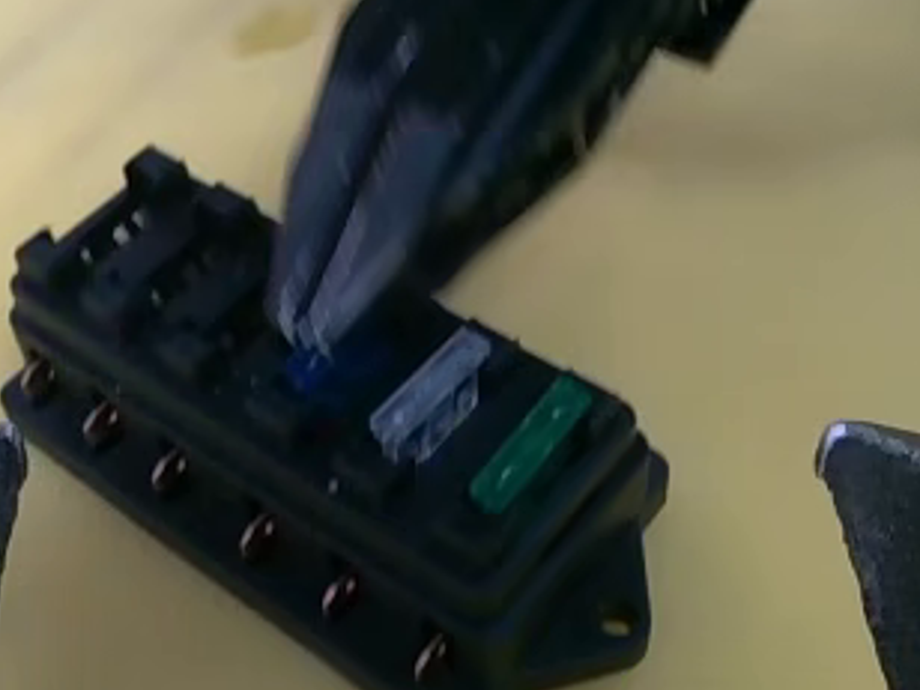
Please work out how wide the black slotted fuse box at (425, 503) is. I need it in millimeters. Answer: roughly 50 mm
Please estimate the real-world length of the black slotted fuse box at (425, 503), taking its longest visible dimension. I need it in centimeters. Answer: roughly 10.4 cm
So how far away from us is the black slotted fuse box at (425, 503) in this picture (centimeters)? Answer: roughly 14.8 cm
